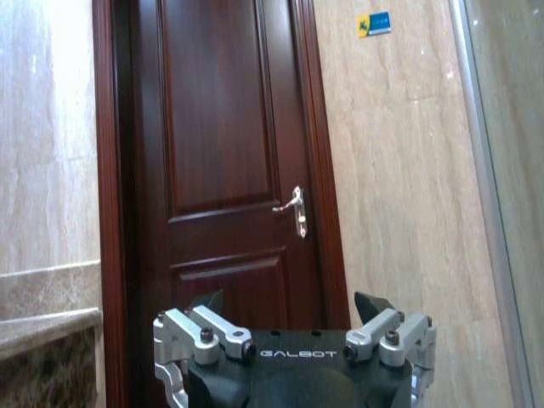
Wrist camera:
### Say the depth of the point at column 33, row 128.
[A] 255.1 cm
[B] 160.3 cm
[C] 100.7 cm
[C] 100.7 cm

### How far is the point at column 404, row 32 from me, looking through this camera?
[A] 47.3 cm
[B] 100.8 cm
[B] 100.8 cm

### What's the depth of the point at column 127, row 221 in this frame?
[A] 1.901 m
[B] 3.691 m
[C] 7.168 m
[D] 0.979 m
[D] 0.979 m

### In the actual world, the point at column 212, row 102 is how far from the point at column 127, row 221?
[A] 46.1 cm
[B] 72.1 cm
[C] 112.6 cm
[A] 46.1 cm

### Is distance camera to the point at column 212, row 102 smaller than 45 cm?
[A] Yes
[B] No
[B] No

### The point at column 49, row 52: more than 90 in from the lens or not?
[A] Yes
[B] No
[B] No

